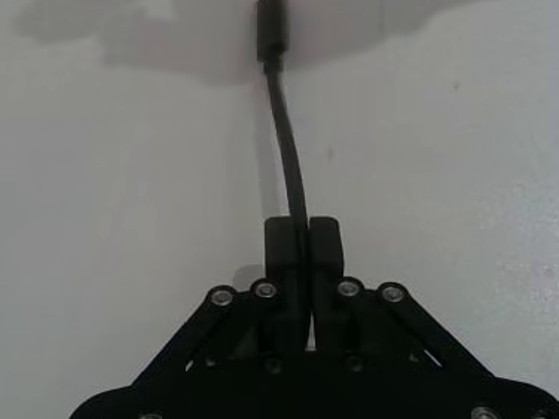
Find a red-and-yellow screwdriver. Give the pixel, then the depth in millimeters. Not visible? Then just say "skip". skip
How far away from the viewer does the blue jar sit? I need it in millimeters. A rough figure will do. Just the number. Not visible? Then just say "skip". skip
